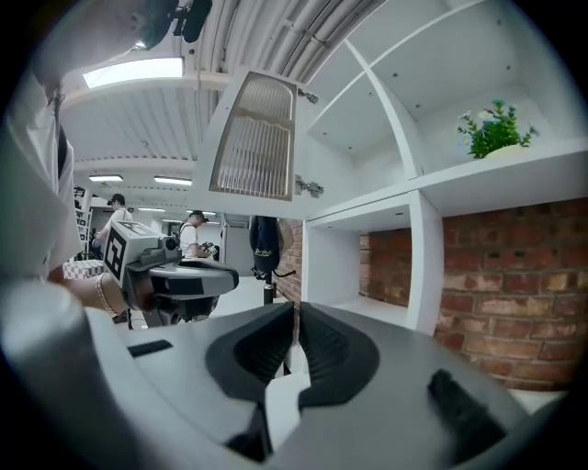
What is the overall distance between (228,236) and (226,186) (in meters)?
2.08

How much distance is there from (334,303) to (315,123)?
58.1 centimetres

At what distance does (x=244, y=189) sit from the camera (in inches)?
12.72

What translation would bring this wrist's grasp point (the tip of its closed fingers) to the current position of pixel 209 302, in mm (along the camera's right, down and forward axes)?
(-123, 48, 66)

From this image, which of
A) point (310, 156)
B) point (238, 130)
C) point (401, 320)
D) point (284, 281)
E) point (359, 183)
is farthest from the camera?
point (284, 281)

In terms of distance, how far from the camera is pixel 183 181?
2.50 meters

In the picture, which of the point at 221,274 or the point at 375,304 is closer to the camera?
the point at 221,274

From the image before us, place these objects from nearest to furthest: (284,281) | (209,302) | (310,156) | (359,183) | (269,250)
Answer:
(209,302)
(310,156)
(359,183)
(269,250)
(284,281)

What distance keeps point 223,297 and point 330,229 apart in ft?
3.79

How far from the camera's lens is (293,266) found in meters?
1.13

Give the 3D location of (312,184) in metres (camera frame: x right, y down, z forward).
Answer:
(0.049, -0.150, 0.406)

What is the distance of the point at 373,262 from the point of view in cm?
50.1

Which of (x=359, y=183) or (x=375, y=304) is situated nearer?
(x=375, y=304)

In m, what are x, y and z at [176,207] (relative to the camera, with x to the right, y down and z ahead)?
(-4.081, -0.891, 3.805)

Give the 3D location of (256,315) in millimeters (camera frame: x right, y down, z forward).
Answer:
(-27, 54, 82)

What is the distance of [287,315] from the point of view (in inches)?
3.81

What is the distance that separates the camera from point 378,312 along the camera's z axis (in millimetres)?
311

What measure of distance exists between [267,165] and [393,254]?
1.656 ft

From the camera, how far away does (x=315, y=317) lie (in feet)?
0.27

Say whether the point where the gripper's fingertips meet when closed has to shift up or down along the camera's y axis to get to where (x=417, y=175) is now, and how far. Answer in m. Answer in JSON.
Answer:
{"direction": "up", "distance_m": 0.131}

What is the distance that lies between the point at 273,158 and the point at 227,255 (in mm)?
2104

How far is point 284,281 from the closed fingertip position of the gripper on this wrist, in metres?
1.24

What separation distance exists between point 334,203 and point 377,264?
0.29 metres

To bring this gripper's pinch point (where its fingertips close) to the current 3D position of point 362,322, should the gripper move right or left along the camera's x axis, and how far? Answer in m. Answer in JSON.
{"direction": "right", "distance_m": 0.045}

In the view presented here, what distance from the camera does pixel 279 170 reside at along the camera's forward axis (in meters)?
0.37

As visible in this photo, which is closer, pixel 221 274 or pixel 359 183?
pixel 221 274

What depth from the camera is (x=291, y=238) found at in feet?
2.29
